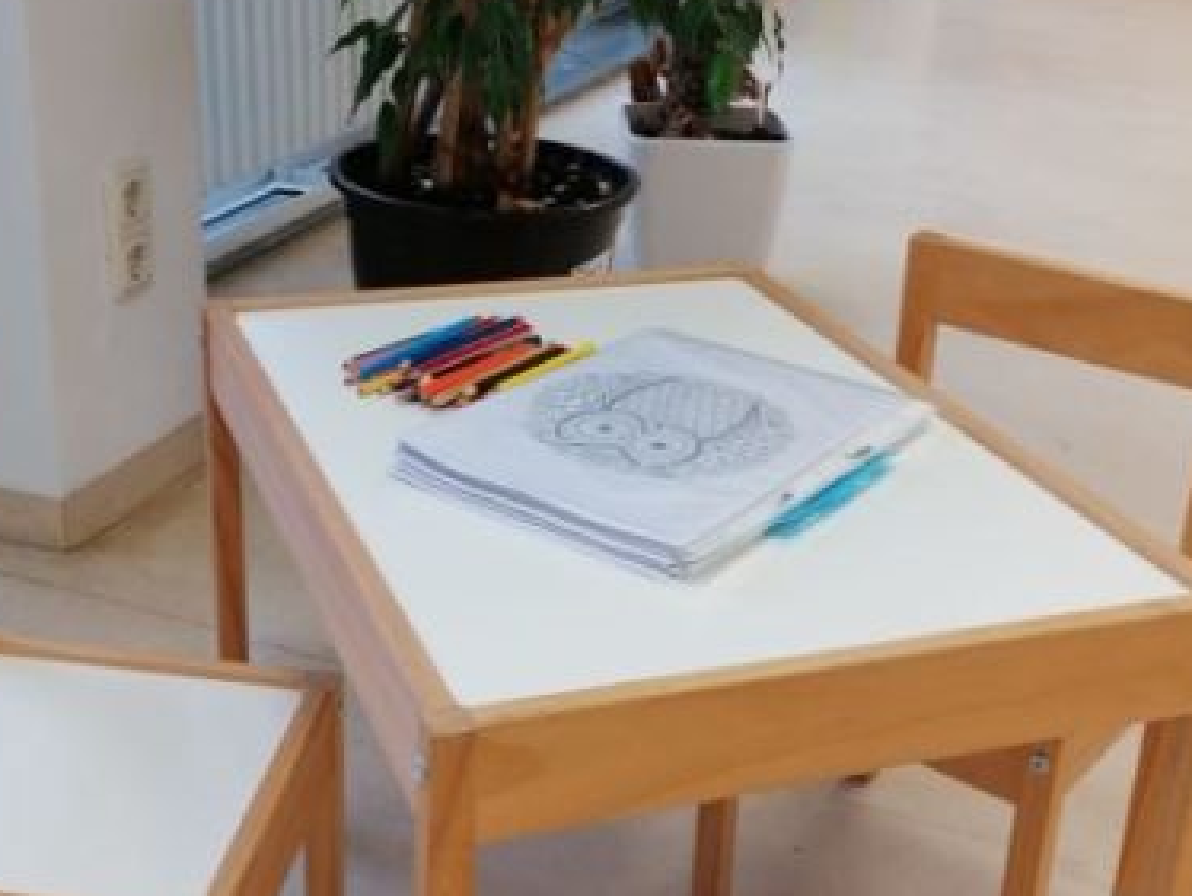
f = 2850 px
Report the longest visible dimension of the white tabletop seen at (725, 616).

1.7 ft

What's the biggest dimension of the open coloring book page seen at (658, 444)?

1.1 ft

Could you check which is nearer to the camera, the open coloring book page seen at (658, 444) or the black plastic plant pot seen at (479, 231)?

the open coloring book page

